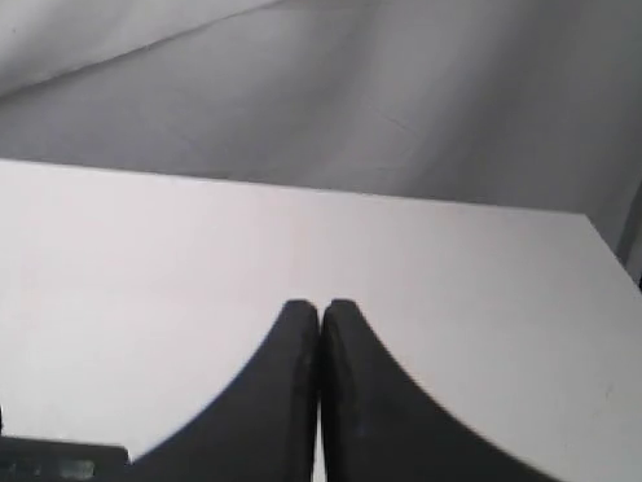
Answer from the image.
Prompt: Estimate depth: the point at (388,14).
Response: 90.1 centimeters from the camera.

Prompt: The point at (196,340) and the point at (399,132): distance?
Response: My estimate is 60.7 centimeters.

Prompt: Say the depth of the point at (399,132).
Response: Depth: 99.9 centimeters.

Prompt: How far do you reckon the point at (576,360) is from the point at (34,147)?
Response: About 84.0 centimeters apart.

Prompt: From where this photo was taken, how far away is the point at (548,417)?
Response: It's roughly 46.3 centimeters from the lens.

Prompt: Which of these two is further from the camera: the point at (541,316), the point at (34,147)?
Response: The point at (34,147) is deeper.

Prompt: is the camera less than 34 centimeters away from the point at (196,340)
True or false?
Response: false

Prompt: What's the range from the camera to the point at (576,360)?
Response: 51.8 centimeters.

